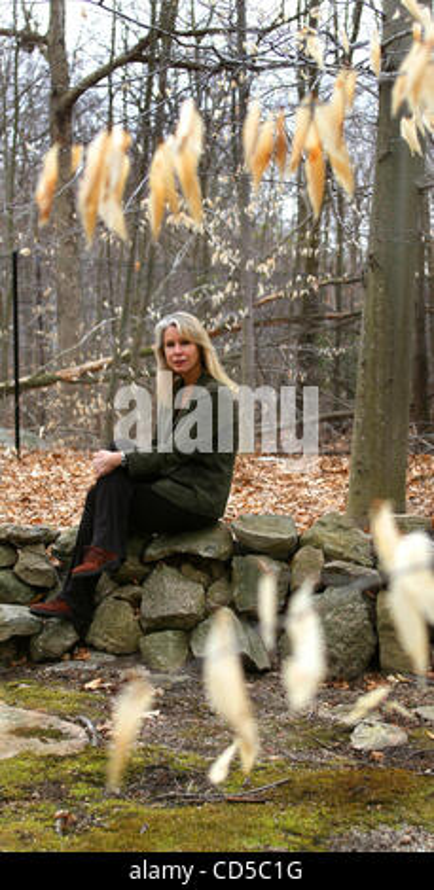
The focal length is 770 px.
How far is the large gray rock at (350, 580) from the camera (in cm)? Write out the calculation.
Opposite edges: (322, 576), (385, 584)
Actual size ≈ 29.7 cm
Size in pixels = sqrt((385 - 322)^2 + (584 - 576)^2) = 64 px
Distance = focal length * actual size / size in pixels = 770 * 29.7 / 64 = 357.3 cm
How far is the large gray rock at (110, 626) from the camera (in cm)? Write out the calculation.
Opposite edges: (114, 597), (114, 655)
Actual size ≈ 27.8 cm
Size in pixels = 655 - 597 = 58 px
Distance = focal length * actual size / size in pixels = 770 * 27.8 / 58 = 369.1 cm
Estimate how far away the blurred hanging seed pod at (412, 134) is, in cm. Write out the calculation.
Opposite edges: (405, 117), (414, 154)
Actual size ≈ 8.4 cm
Size in pixels = sqrt((414 - 405)^2 + (154 - 117)^2) = 38 px
Distance = focal length * actual size / size in pixels = 770 * 8.4 / 38 = 170.2 cm
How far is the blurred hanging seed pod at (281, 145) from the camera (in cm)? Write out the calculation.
Opposite edges: (280, 110), (280, 172)
Actual size ≈ 10.7 cm
Size in pixels = 172 - 110 = 62 px
Distance = focal length * actual size / size in pixels = 770 * 10.7 / 62 = 132.9 cm
